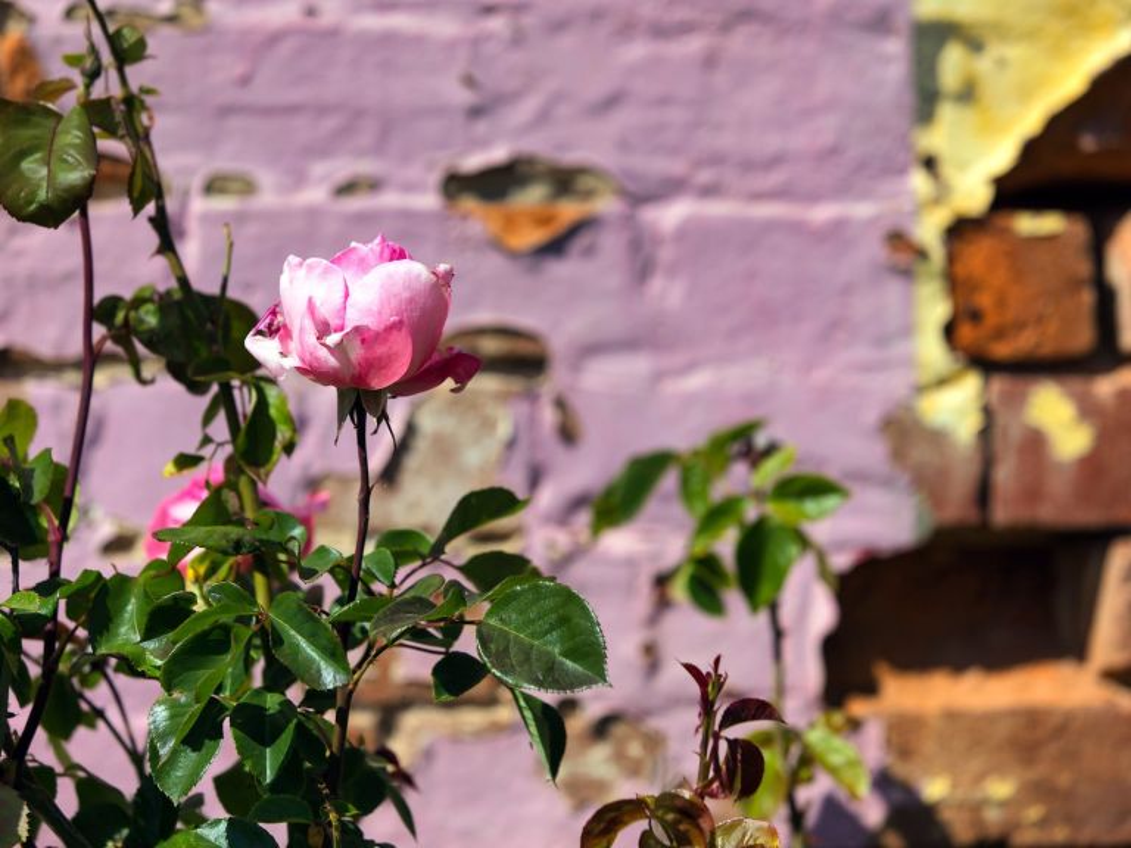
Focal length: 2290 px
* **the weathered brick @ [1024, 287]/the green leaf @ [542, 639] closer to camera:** The green leaf
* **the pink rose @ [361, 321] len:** 81 millimeters
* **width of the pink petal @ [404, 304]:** 42 millimeters
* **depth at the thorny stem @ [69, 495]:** 937 millimeters
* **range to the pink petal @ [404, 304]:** 836 millimeters
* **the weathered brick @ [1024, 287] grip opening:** 107 millimeters
